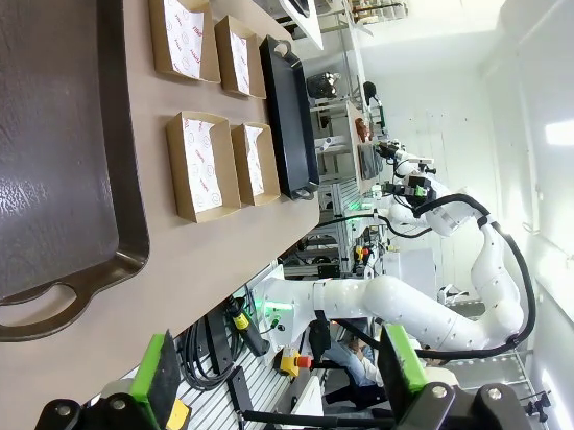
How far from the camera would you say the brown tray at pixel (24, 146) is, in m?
0.258
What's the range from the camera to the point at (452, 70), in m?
4.095
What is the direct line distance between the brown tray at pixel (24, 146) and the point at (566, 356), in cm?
388.6
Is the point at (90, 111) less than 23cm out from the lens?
nope
